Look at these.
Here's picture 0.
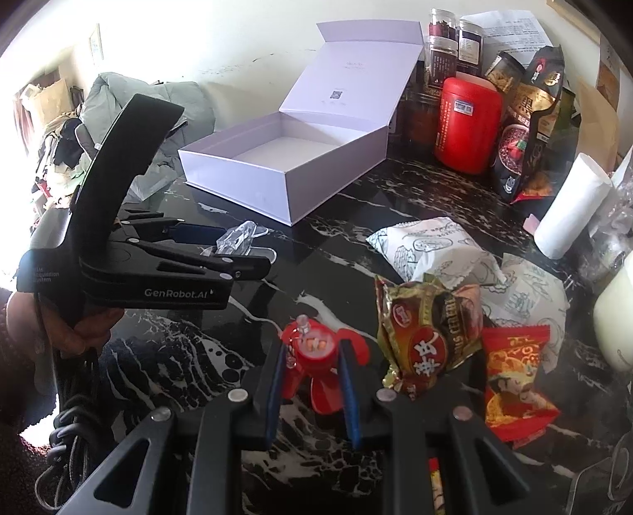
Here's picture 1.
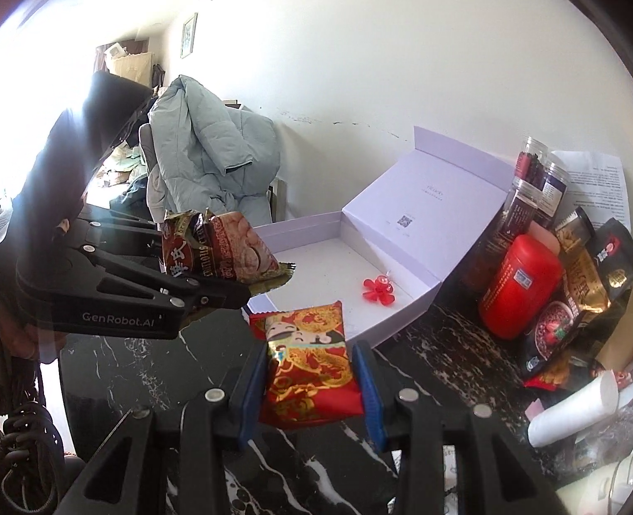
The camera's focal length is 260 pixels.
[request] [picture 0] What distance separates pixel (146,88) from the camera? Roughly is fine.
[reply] 62 centimeters
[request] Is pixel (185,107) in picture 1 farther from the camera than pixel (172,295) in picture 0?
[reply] Yep
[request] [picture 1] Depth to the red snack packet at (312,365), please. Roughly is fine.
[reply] 10 centimeters
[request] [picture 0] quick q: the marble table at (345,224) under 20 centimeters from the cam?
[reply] Nope
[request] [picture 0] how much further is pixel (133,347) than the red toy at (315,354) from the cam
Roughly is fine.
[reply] 6 centimeters
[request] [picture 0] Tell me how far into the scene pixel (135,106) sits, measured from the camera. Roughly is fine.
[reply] 8 centimeters
